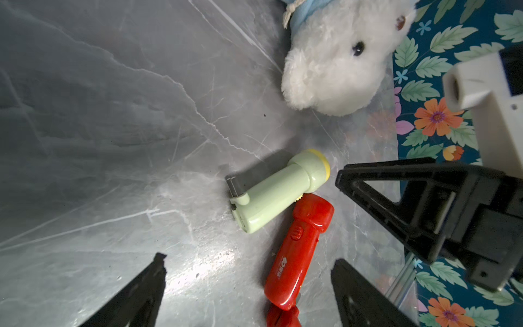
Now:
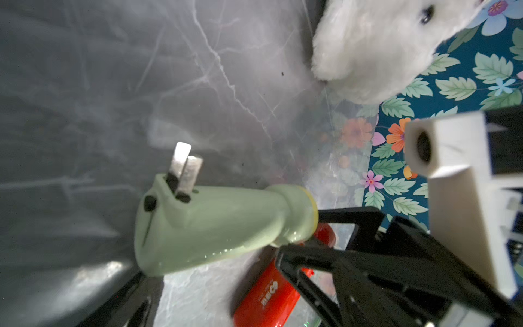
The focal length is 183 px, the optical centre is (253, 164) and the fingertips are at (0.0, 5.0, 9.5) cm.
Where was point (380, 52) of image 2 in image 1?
[332, 82]
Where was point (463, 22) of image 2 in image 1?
[391, 44]
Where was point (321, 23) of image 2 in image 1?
[283, 75]
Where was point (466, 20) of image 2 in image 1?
[394, 42]
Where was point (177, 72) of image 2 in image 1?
[192, 143]
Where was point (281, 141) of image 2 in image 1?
[274, 161]
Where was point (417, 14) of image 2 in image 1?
[349, 51]
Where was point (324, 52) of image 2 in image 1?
[290, 93]
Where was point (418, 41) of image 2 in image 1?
[358, 67]
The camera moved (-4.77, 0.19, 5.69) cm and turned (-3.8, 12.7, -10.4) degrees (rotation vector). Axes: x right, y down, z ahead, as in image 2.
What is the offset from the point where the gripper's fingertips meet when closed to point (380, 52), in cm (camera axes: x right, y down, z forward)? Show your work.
Same point in image 1: (332, 82)
Lens distortion: small
Without the rotation = (332, 82) rotated by (3.8, -12.7, 10.4) degrees = (303, 85)
Parallax in x = 303 - 380 = -77 px
Pixels from centre = 303 - 253 = 50 px
Depth = (focal length * move right - pixels from centre * move ahead) / parallax = (183 * (-4.77) - 50 * 5.69) / (-77) = (-872.91 - 284.5) / (-77) = -1157.41 / (-77) = 15.0 cm
Right of the camera ≈ 10.5 cm
Down from the camera ≈ -8.6 cm
From the fingertips = (right, down, depth) - fingertips = (10.5, -8.6, 15.0) - (0.0, 5.0, 9.5) = (10.5, -13.6, 5.5) cm
Between the fingers? no
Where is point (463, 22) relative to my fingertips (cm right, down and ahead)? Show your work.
Same point in image 1: (391, 44)
Lens distortion: small
Without the rotation = (391, 44) rotated by (3.8, -12.7, 10.4) degrees = (357, 65)
Parallax in x = 357 - 463 = -106 px
Pixels from centre = 357 - 253 = 104 px
Depth = (focal length * move right - pixels from centre * move ahead) / parallax = (183 * (-4.77) - 104 * 5.69) / (-106) = (-872.91 - 591.76) / (-106) = -1464.67 / (-106) = 13.8 cm
Right of the camera ≈ 15.9 cm
Down from the camera ≈ -10.0 cm
From the fingertips = (right, down, depth) - fingertips = (15.9, -10.0, 13.8) - (0.0, 5.0, 9.5) = (15.9, -15.0, 4.3) cm
Between the fingers? no
